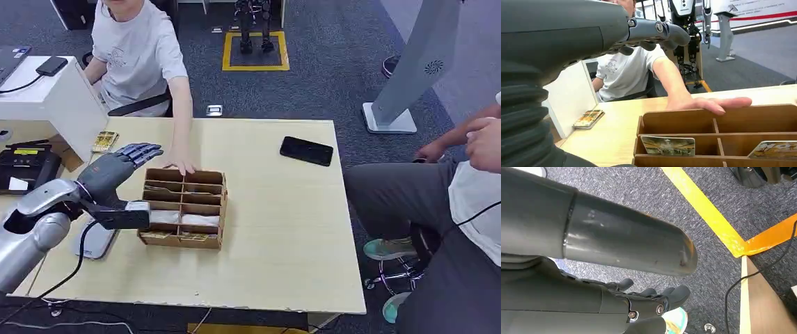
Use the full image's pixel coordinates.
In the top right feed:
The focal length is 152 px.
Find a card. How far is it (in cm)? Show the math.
Location: (668, 145)
Opposite edges: (643, 144), (694, 147)
Span in the image = √((694 − 643)² + (147 − 144)²) = 51 px
Physical span ≈ 5.2 cm
Depth = focal length × physical span / span in the image = 152 × 5.2 / 51 = 15.5 cm
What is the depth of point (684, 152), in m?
0.156
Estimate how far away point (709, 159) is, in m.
0.153
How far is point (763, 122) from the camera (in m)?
0.180
